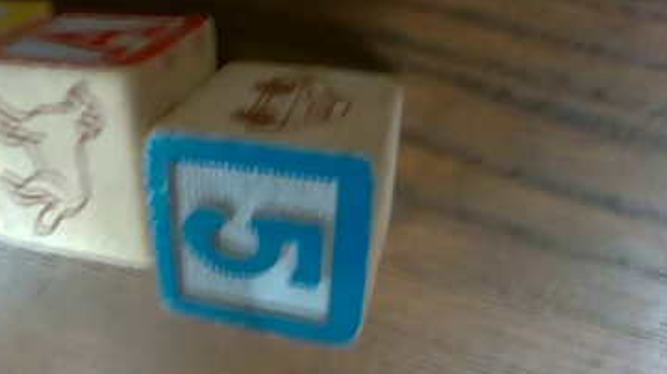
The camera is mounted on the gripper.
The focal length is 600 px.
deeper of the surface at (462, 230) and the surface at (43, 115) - the surface at (462, 230)
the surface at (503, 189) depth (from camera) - 10.2cm
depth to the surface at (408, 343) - 12.1cm
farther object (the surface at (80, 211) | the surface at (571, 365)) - the surface at (571, 365)
